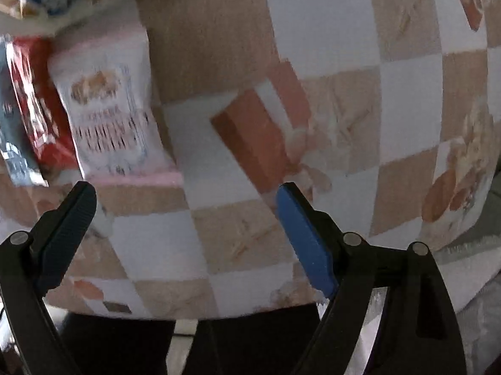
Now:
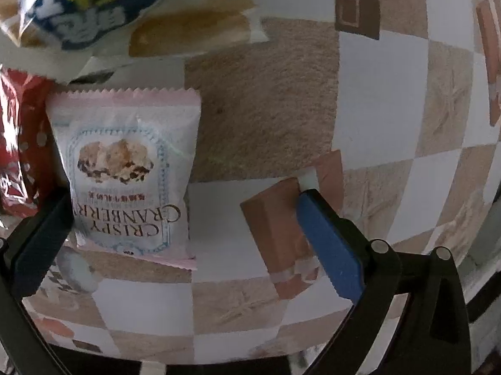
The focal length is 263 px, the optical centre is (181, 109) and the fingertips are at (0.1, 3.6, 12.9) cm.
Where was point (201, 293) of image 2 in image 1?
[202, 220]
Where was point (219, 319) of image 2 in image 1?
[228, 254]
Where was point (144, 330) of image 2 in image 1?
[163, 275]
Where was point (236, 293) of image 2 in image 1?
[235, 220]
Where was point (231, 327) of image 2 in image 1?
[243, 264]
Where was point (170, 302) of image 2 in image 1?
[176, 235]
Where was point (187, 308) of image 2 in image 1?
[193, 241]
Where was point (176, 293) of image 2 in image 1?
[179, 223]
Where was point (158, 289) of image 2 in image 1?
[163, 221]
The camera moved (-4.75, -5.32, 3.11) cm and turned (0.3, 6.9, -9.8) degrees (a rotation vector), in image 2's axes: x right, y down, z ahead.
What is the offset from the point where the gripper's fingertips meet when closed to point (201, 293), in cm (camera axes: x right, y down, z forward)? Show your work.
In image 1: (202, 220)
Lens distortion: too large to triangulate
Depth by eye ≈ 14.2 cm
Right of the camera ≈ 1.4 cm
Down from the camera ≈ 12.2 cm
Offset = (right, down, depth) - fingertips = (1.4, 12.2, 14.2) - (0.1, 3.6, 12.9) = (1.3, 8.6, 1.3) cm
Between the fingers? no
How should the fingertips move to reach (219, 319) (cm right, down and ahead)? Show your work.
In image 1: (228, 254)
Lens distortion: too large to triangulate
Depth by eye ≈ 14.9 cm
Right of the camera ≈ 2.9 cm
Down from the camera ≈ 15.8 cm
Offset = (right, down, depth) - fingertips = (2.9, 15.8, 14.9) - (0.1, 3.6, 12.9) = (2.8, 12.2, 2.0) cm
Between the fingers? no
